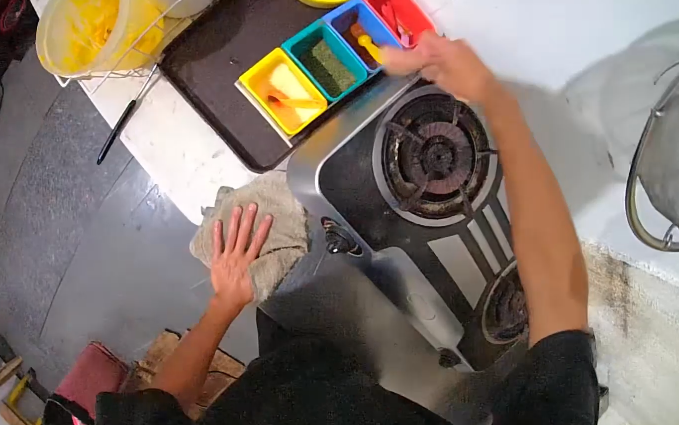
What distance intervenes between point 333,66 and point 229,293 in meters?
0.434

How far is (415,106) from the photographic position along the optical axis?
43.7 centimetres

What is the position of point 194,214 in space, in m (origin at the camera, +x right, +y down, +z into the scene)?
(-0.275, 0.001, 0.535)

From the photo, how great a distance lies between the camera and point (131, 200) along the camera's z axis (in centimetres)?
114.4

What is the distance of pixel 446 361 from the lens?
612 millimetres

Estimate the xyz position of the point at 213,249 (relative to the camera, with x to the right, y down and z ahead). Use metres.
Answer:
(-0.217, 0.061, 0.491)

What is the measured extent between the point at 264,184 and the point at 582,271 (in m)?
0.466

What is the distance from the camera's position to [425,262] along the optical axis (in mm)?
508

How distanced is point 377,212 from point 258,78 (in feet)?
0.951

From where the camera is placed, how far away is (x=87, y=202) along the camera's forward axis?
1.114m

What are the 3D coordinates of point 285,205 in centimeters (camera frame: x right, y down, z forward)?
(-9.0, -1.3, 50.6)

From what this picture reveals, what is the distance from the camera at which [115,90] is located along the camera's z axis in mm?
438

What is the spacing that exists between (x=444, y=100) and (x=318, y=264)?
353mm

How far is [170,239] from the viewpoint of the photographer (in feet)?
3.982

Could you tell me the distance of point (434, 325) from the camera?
55.4 cm

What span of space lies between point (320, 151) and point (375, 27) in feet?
0.832

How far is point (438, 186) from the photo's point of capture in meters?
0.474
